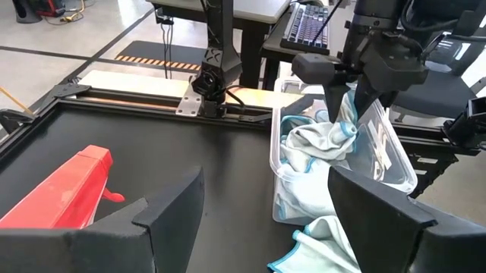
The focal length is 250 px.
(1) What is the lateral distance, with direction, from the gripper tips to the towel @ 321,254?
Solution: 3.7 in right
(2) What's the image-vertical offset of the towel @ 321,254 from the gripper's line in the wrist camera?
Solution: 8.3 in down
(3) How far to go forward till I'm level with the towel @ 321,254?
Solution: 6.6 in
